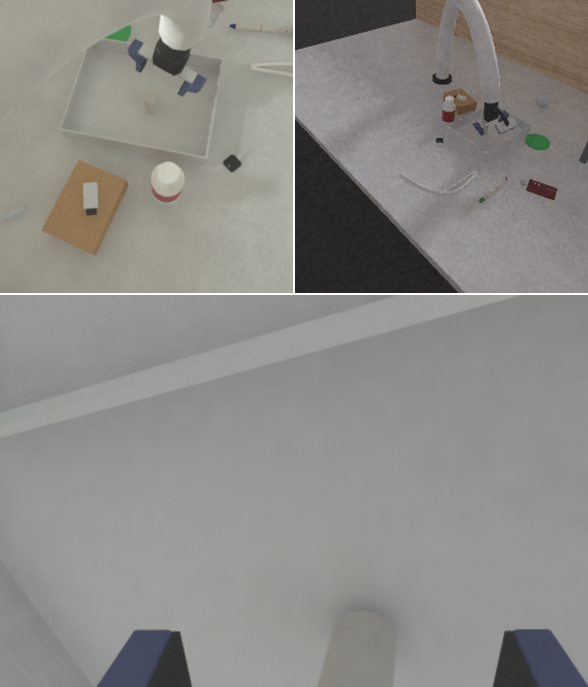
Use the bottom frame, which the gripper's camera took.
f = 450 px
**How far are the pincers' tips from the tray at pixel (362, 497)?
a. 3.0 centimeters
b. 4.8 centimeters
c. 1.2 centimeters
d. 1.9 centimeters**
b.

